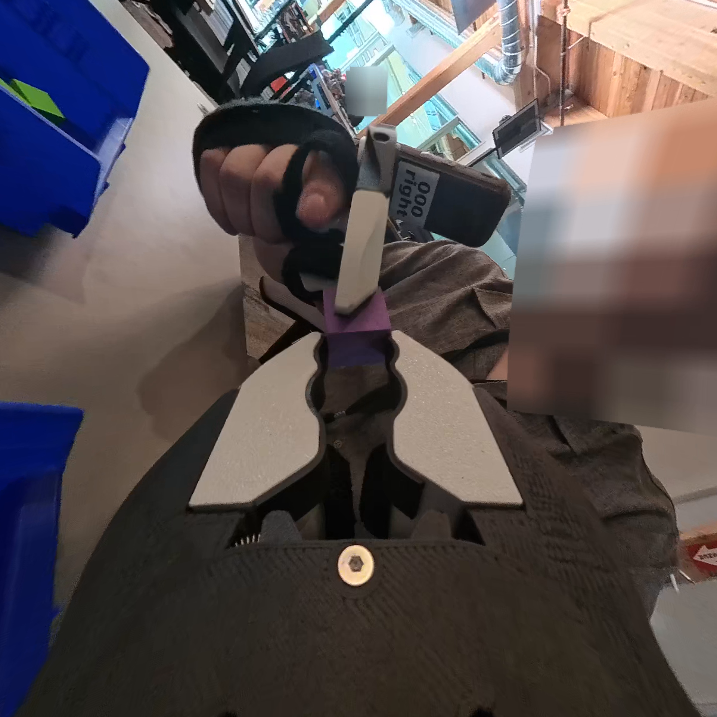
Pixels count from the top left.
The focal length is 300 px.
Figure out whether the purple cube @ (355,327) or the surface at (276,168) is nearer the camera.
the purple cube @ (355,327)
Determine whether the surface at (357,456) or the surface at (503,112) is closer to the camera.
the surface at (357,456)
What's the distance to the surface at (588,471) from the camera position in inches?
11.5 inches
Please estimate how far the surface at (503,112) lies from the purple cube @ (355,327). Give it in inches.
218.2 inches
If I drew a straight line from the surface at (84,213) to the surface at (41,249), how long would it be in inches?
2.2 inches
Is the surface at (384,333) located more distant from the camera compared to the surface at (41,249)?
no
